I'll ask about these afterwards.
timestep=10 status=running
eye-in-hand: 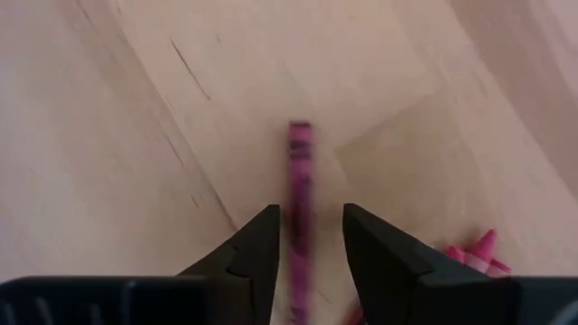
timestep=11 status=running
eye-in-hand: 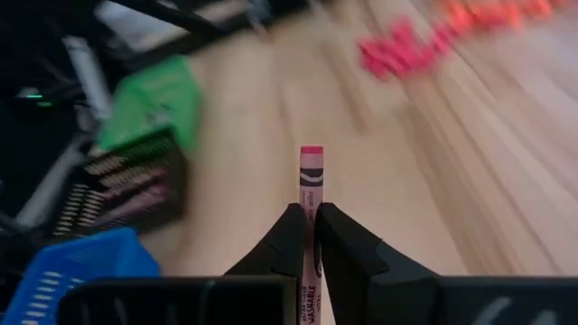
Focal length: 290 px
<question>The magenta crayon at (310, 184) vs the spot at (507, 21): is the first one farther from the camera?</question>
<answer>No</answer>
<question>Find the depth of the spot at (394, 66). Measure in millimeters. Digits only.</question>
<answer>339</answer>
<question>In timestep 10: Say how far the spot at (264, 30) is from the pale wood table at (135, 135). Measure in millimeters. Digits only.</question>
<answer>62</answer>
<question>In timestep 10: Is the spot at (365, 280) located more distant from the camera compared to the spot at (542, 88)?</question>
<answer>No</answer>
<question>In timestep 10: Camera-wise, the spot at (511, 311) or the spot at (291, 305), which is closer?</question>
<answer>spot at (511, 311)</answer>
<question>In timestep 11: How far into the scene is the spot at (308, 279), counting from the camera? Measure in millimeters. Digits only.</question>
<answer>97</answer>
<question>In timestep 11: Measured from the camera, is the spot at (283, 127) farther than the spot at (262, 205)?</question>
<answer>Yes</answer>
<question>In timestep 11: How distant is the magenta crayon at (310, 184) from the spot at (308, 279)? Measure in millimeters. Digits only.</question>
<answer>31</answer>
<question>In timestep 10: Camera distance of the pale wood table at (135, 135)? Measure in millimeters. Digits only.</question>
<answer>109</answer>
